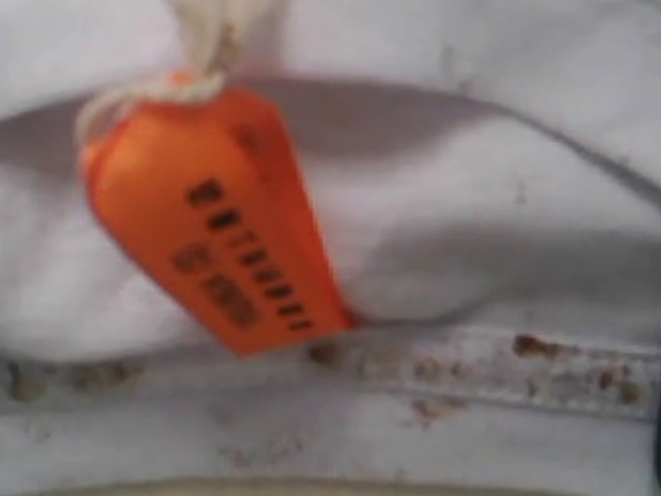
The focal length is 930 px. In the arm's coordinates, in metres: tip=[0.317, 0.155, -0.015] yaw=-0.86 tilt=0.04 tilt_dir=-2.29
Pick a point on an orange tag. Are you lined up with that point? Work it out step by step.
Orange tag: pixel (206, 248)
Spot straight below the gripper: (301, 389)
Offset right in the picture ≈ -0.010 m
Offset up in the picture ≈ 0.031 m
Picture right, in the arm's axes = (cos(yaw), sin(yaw)) = (cos(-0.86), sin(-0.86)) = (0.652, -0.758)
Picture up, in the arm's axes = (-sin(yaw), cos(yaw)) = (0.758, 0.652)
Move = offset right × picture right + offset up × picture up = -0.010 × (0.652, -0.758) + 0.031 × (0.758, 0.652) = (0.017, 0.028) m
Goal = tip + move = (0.317, 0.155) + (0.017, 0.028) = (0.334, 0.183) m
Length of the move = √(0.017² + 0.028²) = 0.033 m
Lined up (within 0.02 m)? 0.033 ≥ 0.02, so no
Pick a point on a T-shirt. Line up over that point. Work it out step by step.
T-shirt: pixel (578, 63)
Spot straight below the gripper: (301, 389)
Offset right in the picture ≈ 0.027 m
Offset up in the picture ≈ 0.048 m
Picture right, in the arm's axes = (cos(yaw), sin(yaw)) = (cos(-0.86), sin(-0.86)) = (0.652, -0.758)
Picture up, in the arm's axes = (-sin(yaw), cos(yaw)) = (0.758, 0.652)
Move = offset right × picture right + offset up × picture up = 0.027 × (0.652, -0.758) + 0.048 × (0.758, 0.652) = (0.054, 0.011) m
Goal = tip + move = (0.317, 0.155) + (0.054, 0.011) = (0.371, 0.166) m
Length of the move = √(0.054² + 0.011²) = 0.055 m
Lined up before moving (within 0.02 m)? 0.055 ≥ 0.02, so no
